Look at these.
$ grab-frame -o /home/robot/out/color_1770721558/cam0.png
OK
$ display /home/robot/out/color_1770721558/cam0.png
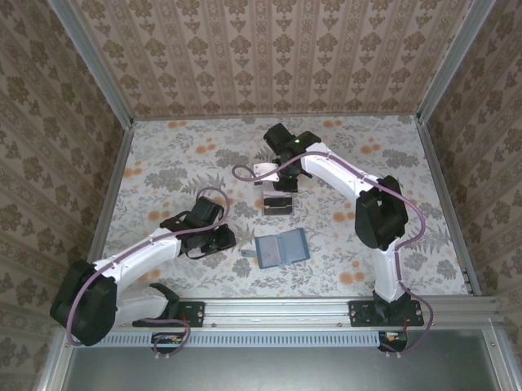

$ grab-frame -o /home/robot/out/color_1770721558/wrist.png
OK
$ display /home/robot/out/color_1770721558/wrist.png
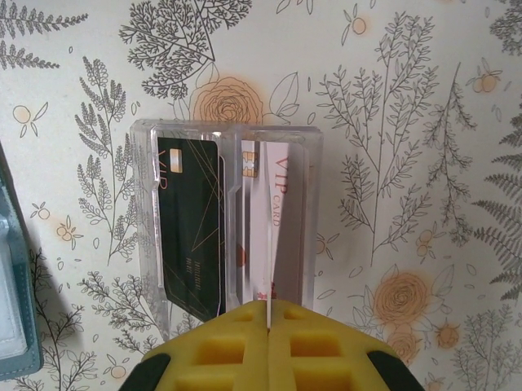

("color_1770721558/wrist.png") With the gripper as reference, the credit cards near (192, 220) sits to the left.
